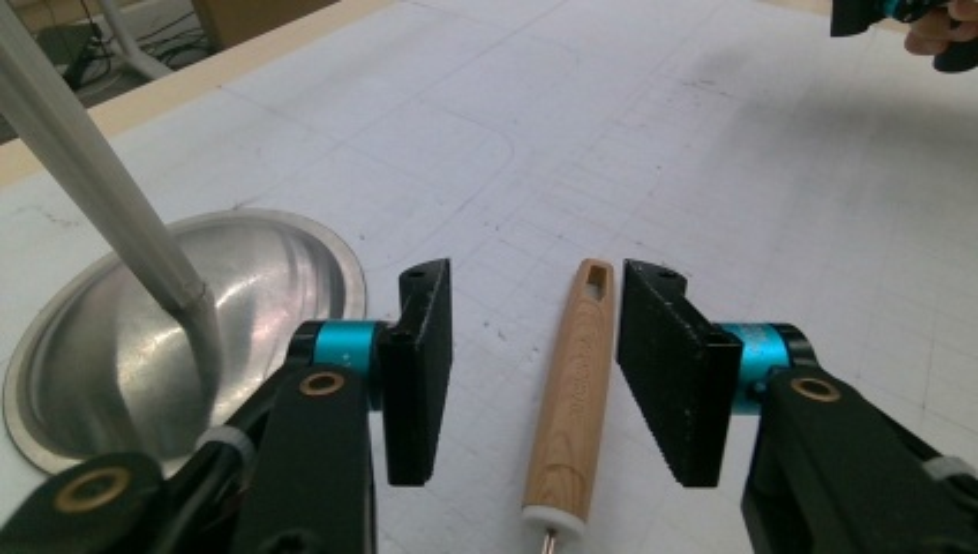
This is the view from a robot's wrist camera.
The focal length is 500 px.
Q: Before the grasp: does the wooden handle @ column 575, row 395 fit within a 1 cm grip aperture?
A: No.
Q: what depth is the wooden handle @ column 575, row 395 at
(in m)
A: Approximately 0.183 m.
